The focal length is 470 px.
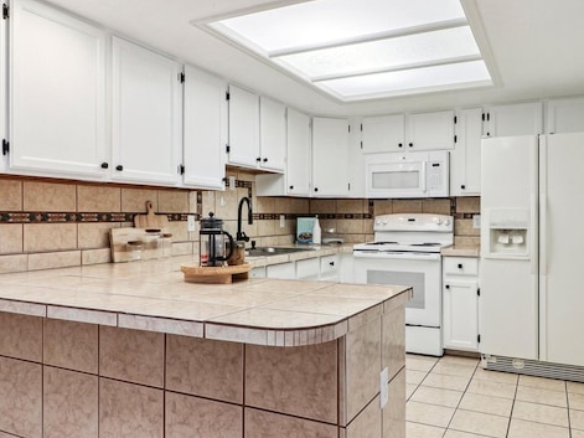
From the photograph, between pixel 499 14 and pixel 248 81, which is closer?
pixel 499 14

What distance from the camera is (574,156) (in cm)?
323

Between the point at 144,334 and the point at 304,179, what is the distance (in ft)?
9.54

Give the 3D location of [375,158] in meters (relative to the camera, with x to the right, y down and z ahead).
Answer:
(0.79, -0.58, 4.46)

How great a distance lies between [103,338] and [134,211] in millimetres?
1357

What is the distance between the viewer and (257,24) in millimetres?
2454

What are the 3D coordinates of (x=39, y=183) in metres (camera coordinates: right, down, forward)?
(-1.25, -0.18, 2.41)

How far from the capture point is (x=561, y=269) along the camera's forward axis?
10.8 ft

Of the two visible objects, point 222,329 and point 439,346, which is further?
point 439,346

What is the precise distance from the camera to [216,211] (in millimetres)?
3750

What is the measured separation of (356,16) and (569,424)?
2499mm

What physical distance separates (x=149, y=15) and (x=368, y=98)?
198cm

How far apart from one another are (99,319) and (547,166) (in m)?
3.15

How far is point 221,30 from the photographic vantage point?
2.48 metres

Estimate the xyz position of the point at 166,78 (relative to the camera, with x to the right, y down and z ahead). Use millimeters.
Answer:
(-729, -820, 2797)

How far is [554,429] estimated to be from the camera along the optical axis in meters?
2.54

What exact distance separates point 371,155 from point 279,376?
3.36 metres

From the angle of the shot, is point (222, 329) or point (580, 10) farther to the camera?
point (580, 10)

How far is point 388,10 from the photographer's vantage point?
2.21 m

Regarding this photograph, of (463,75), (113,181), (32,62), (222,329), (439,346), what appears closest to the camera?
(222,329)

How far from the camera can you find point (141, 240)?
2.91 metres

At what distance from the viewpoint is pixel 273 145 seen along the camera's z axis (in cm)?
391

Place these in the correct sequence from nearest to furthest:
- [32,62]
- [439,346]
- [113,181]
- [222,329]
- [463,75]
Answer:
[222,329] < [32,62] < [113,181] < [463,75] < [439,346]
